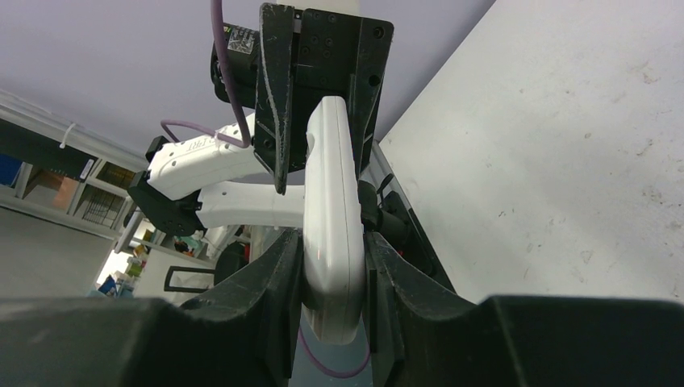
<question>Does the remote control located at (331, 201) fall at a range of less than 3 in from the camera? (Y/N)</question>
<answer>N.</answer>
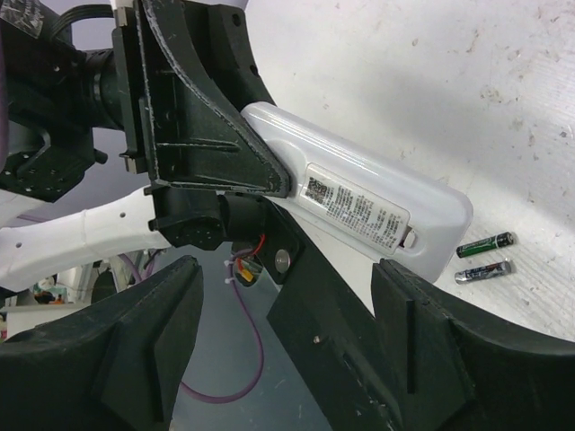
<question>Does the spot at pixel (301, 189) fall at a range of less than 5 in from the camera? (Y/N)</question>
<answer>N.</answer>
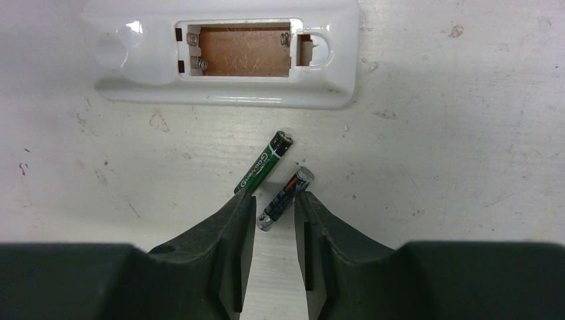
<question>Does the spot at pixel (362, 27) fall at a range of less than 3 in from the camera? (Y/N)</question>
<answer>N.</answer>
